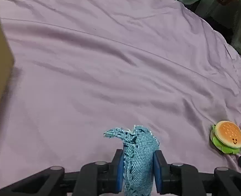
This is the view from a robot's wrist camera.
1. the spot at pixel column 185, row 142 or the denim toy at column 139, row 162 nearer to camera
The denim toy at column 139, row 162
2. Along the viewing direction, how far away is the spot at pixel column 176, row 102?
28.5 cm
3. the depth at the spot at pixel column 104, row 41?
29.2 cm
